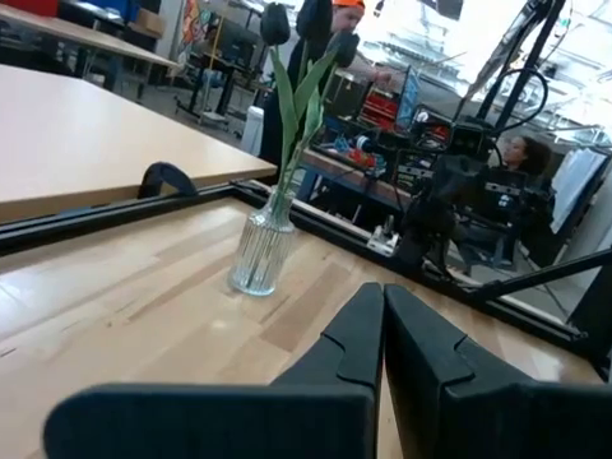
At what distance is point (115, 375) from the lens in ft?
1.045

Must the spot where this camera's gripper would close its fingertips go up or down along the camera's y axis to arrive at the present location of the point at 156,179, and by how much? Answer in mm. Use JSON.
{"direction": "up", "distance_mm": 102}

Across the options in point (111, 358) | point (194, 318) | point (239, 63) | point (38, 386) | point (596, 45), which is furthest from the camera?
point (239, 63)

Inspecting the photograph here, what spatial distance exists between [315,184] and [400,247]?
4.071 feet

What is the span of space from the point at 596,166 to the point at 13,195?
551.5 centimetres

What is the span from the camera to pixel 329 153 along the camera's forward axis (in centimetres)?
192.5

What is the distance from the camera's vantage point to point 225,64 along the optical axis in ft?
17.783

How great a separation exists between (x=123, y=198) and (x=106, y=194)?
37mm

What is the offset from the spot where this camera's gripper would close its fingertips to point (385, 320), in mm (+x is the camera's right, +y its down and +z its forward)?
(-5, -1, -23)

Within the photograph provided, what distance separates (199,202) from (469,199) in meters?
0.432

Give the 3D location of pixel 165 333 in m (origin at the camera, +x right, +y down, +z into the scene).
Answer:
(-0.124, 0.093, 0.381)

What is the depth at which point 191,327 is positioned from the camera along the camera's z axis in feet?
1.318

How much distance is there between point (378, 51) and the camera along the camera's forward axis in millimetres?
5197

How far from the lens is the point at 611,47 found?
424.6cm

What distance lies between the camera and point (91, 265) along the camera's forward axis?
0.440m

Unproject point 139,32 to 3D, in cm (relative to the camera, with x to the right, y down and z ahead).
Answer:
(-167.9, -200.5, 438.3)

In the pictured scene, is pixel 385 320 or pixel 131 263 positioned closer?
pixel 385 320

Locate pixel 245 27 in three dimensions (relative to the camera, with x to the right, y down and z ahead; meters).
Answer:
(-0.758, -2.574, 5.364)

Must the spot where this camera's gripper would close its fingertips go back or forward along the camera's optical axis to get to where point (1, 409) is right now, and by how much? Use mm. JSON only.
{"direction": "forward", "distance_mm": 159}

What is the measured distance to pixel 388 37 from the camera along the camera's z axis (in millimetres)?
5095

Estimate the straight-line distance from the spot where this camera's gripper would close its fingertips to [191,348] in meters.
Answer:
0.303

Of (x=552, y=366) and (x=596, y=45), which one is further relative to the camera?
(x=596, y=45)

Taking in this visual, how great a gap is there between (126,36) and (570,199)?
5171 mm

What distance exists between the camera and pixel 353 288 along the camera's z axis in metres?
0.612

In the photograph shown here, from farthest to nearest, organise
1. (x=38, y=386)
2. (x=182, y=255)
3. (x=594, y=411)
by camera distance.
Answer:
(x=182, y=255)
(x=38, y=386)
(x=594, y=411)

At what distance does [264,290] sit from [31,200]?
12.30 inches

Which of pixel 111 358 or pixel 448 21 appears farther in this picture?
pixel 448 21
